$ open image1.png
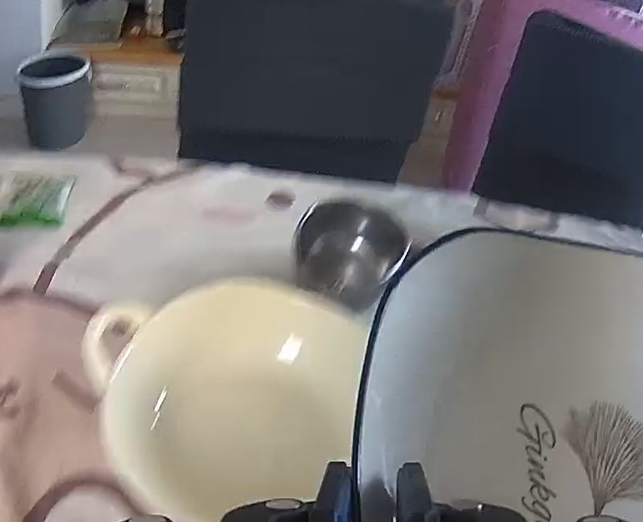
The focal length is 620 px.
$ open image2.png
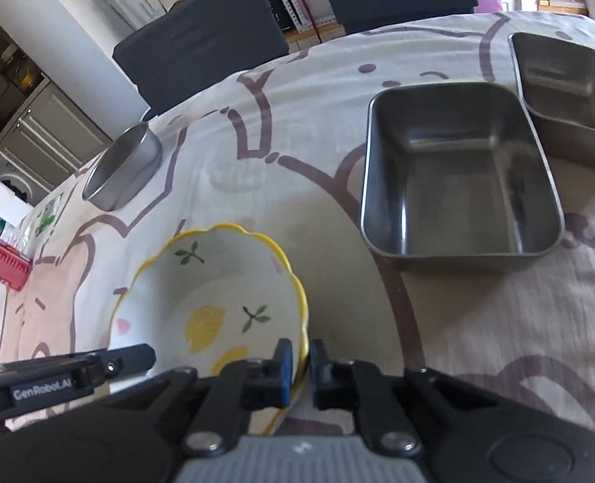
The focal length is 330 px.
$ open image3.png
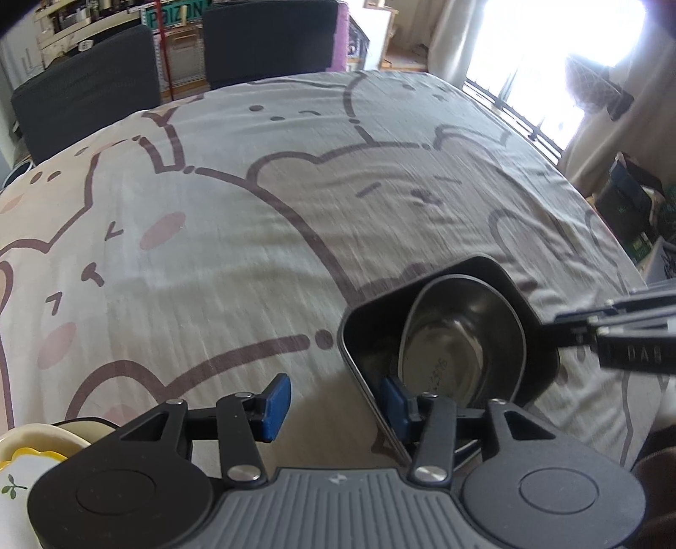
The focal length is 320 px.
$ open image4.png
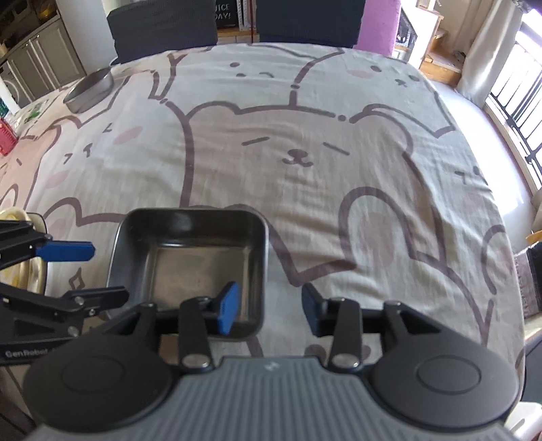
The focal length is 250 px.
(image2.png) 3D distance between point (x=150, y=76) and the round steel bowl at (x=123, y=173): 20.7 inches
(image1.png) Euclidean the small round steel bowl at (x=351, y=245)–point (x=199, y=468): 9.2 inches
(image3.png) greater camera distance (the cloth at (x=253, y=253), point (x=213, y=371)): The cloth at (x=253, y=253)
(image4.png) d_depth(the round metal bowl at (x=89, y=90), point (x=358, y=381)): 11.0 inches
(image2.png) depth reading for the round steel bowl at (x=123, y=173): 12.9 inches
